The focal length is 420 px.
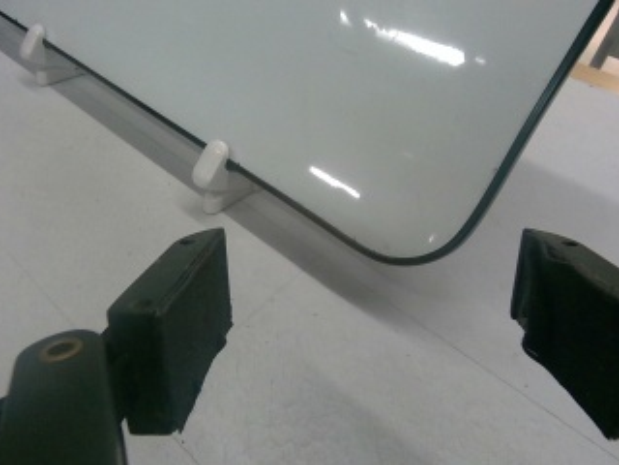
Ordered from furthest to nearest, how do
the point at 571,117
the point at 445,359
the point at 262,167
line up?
the point at 571,117
the point at 262,167
the point at 445,359

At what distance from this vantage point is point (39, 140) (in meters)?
0.244

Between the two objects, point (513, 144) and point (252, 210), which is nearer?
point (513, 144)

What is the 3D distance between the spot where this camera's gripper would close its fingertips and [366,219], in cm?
5.5

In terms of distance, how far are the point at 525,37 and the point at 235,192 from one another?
0.140 metres

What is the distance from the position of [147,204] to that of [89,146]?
62 mm

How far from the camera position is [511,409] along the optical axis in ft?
0.496

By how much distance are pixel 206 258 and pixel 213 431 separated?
0.085m

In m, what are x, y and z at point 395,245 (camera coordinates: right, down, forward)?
(0.033, 0.005, 0.159)

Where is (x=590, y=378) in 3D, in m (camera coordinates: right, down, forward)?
(0.053, 0.027, 0.075)

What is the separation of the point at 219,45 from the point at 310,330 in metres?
0.139

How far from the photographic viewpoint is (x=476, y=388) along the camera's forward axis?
15.7 cm

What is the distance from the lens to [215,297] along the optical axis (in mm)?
91

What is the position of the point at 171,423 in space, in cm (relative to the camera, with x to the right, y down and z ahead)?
(-2.3, 3.2, 7.1)

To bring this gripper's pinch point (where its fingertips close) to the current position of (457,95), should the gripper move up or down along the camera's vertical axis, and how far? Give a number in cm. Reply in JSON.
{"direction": "up", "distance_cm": 5.7}

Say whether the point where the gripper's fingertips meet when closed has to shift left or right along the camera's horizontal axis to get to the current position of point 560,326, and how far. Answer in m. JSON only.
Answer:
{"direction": "right", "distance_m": 0.036}

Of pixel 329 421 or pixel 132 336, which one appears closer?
pixel 132 336

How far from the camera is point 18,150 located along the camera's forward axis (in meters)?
0.237

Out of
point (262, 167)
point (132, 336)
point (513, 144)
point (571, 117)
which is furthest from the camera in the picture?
point (571, 117)

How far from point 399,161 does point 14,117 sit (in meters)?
0.234

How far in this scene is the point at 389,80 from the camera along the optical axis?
0.163 metres

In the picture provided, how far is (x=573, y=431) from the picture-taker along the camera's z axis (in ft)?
0.480

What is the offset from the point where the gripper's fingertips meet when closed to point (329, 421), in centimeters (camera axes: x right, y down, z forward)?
(-0.8, 6.0, 3.5)

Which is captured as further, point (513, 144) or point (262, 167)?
point (262, 167)

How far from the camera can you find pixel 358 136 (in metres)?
0.168

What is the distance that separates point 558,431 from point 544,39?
139mm

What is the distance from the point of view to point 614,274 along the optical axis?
0.249 feet
